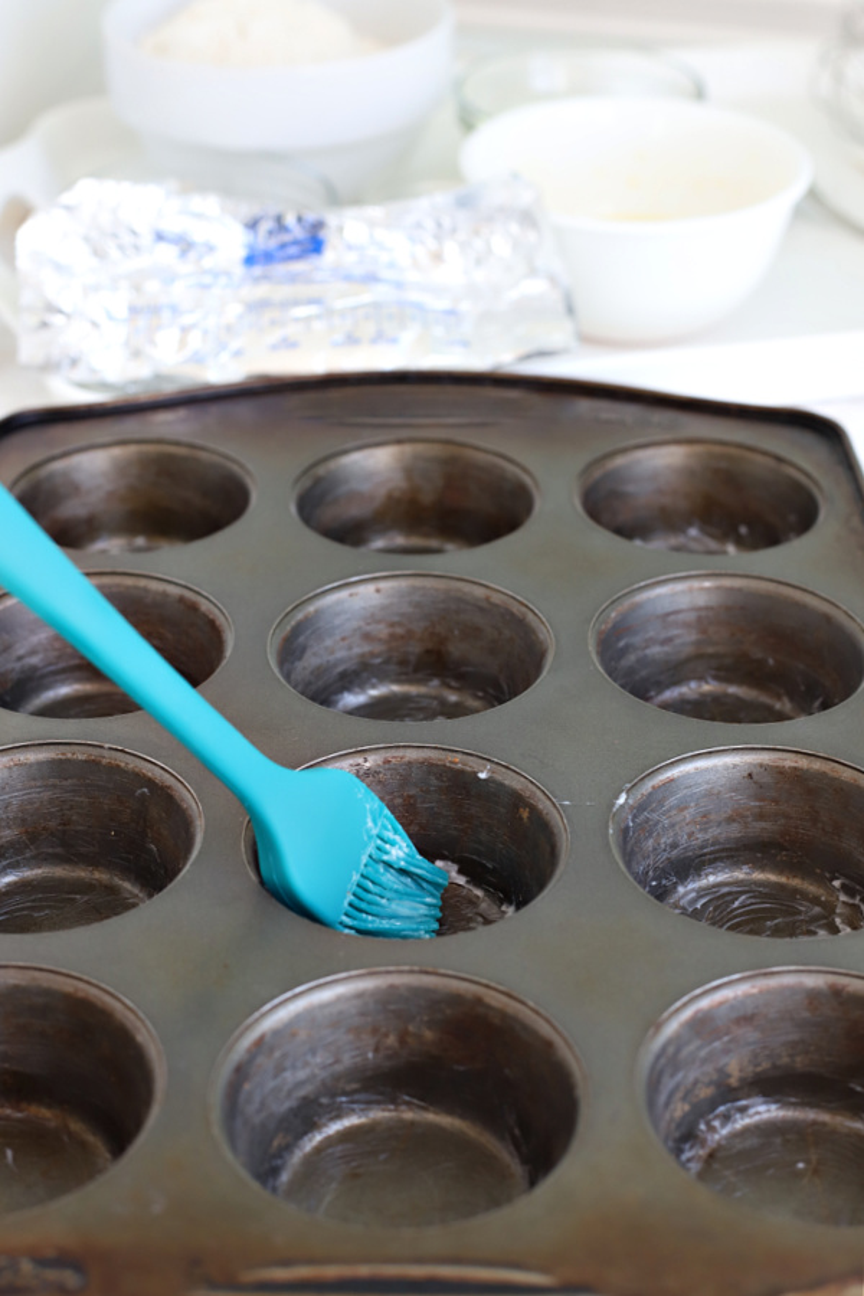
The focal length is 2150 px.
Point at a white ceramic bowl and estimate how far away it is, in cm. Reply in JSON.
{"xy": [650, 203], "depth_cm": 71.0}
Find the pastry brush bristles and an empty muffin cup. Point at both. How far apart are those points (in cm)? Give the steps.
Pastry brush bristles: at (395, 889), depth ~ 48.0 cm
Empty muffin cup: at (399, 1098), depth ~ 46.4 cm
Offset across the image ~ 4.3 cm
Depth offset = 48.0 - 46.4 = 1.6 cm
Distance = sqrt(offset across the image**2 + depth offset**2) = sqrt(4.3**2 + 1.6**2) = 4.6 cm
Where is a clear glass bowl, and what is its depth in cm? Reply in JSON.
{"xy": [569, 77], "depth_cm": 76.7}
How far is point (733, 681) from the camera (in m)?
0.566
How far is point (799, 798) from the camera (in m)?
0.498
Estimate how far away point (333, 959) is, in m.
0.450
